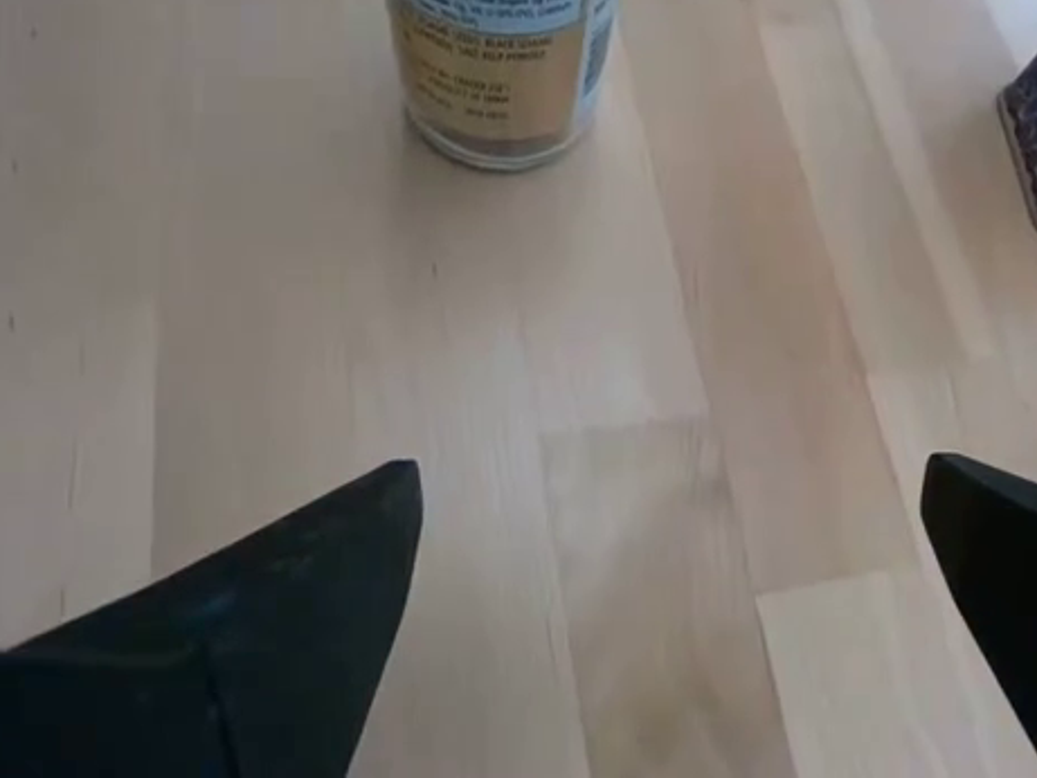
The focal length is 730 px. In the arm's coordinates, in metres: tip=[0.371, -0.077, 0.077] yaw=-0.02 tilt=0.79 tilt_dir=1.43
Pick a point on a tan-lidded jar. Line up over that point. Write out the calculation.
Tan-lidded jar: at (498, 59)
Where the gripper would land: (605, 581)
Gap right in the picture ≈ -0.032 m
Gap up in the picture ≈ 0.111 m
Picture right, in the arm's axes = (cos(yaw), sin(yaw)) = (cos(-0.02), sin(-0.02)) = (1.000, -0.020)
Picture up, in the arm's axes = (-sin(yaw), cos(yaw)) = (0.020, 1.000)
Move = gap right × picture right + gap up × picture up = -0.032 × (1.000, -0.020) + 0.111 × (0.020, 1.000) = (-0.030, 0.112) m
Target = tip + move = (0.371, -0.077) + (-0.030, 0.112) = (0.341, 0.035) m
Length of the move = √((-0.030)² + 0.112²) = 0.116 m
Lined up before the move (within 0.02 m)? 0.116 ≥ 0.02, so no
